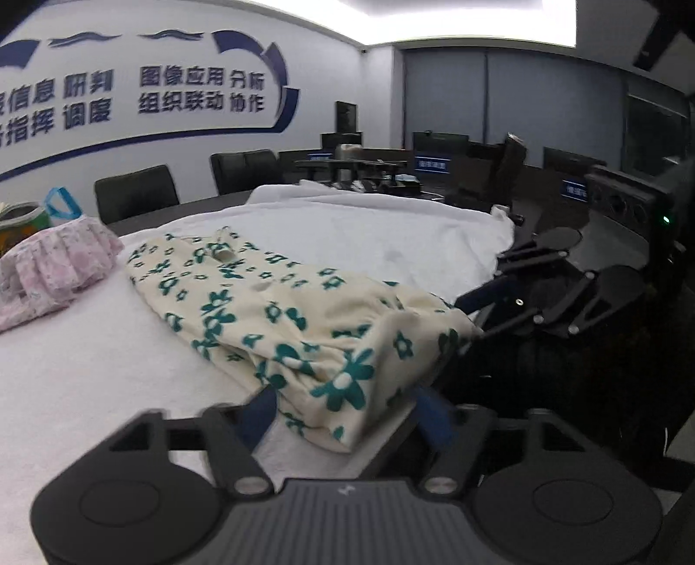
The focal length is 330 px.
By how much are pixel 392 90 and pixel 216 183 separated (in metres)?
3.48

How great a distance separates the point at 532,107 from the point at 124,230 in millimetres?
4396

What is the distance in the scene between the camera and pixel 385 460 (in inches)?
6.22

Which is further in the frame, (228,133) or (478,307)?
(228,133)

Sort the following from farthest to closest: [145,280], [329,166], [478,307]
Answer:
[329,166]
[145,280]
[478,307]

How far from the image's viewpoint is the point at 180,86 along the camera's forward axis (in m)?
2.02

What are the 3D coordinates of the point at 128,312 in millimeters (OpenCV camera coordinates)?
(-230, -2, 284)

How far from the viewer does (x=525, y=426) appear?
3.13 inches

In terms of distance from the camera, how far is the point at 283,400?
0.529 ft

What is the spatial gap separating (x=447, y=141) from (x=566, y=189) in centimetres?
106.3

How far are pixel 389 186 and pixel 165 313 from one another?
96.9 centimetres

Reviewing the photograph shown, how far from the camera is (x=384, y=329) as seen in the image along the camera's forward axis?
16.6 cm

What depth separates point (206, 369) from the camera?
0.21m

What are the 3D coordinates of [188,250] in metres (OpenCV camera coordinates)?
(-0.195, -0.079, 0.359)

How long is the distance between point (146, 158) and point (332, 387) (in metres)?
2.87

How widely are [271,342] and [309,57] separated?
13.572 ft

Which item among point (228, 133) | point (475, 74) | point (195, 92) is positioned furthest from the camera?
point (475, 74)

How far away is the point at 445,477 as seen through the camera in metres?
0.06

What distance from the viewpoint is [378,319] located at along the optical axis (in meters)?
0.17

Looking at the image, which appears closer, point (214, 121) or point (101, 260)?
point (101, 260)

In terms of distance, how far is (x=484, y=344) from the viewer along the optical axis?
224 mm

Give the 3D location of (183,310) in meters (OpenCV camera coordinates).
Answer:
(-0.145, -0.003, 0.262)

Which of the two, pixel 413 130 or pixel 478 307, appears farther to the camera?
pixel 413 130
